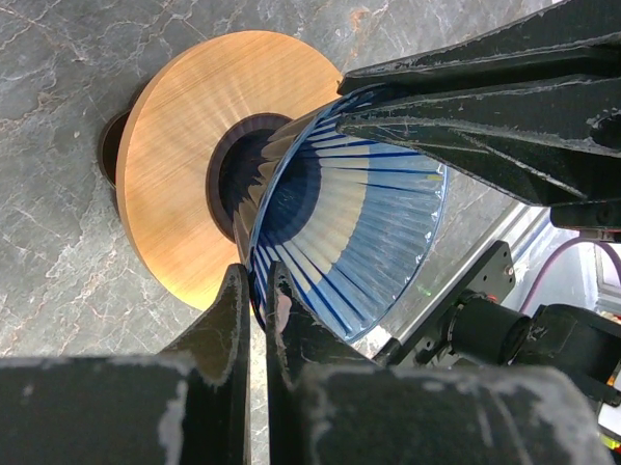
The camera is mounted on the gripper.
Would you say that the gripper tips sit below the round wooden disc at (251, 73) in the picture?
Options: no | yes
yes
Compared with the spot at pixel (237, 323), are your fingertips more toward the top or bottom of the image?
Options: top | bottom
top
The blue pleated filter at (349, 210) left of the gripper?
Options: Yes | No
No
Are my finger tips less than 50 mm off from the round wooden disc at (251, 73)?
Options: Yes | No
No
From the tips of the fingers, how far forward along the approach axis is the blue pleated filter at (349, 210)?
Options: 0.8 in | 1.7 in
1.7 in
